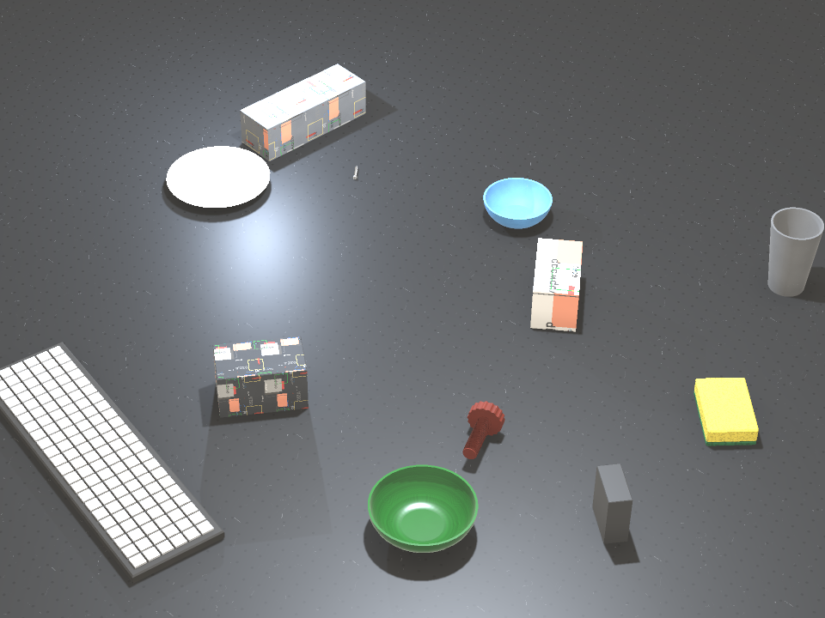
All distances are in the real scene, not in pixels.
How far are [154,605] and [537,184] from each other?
94.7cm

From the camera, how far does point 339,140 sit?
292.2cm

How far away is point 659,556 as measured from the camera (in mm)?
2256

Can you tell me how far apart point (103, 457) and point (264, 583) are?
29.4 centimetres

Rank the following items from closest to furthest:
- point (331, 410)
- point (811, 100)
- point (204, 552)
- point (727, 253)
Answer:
1. point (204, 552)
2. point (331, 410)
3. point (727, 253)
4. point (811, 100)

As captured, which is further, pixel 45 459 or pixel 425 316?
pixel 425 316

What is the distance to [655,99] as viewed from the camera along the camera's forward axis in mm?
3018

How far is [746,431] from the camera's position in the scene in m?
2.388

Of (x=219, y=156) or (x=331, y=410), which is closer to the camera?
(x=331, y=410)

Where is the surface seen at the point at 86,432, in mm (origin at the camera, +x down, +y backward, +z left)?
(162, -2388, 428)

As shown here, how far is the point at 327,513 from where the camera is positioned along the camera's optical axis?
230.6 cm

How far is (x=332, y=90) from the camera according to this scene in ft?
9.567

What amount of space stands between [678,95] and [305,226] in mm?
704

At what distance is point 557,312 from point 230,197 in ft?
1.865

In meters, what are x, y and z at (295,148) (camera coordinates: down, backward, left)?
(-0.257, -2.901, 0.187)

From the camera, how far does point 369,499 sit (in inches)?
89.26

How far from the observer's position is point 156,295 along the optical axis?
8.614 feet

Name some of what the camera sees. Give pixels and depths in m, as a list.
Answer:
- keyboard (103,463): 2.345 m
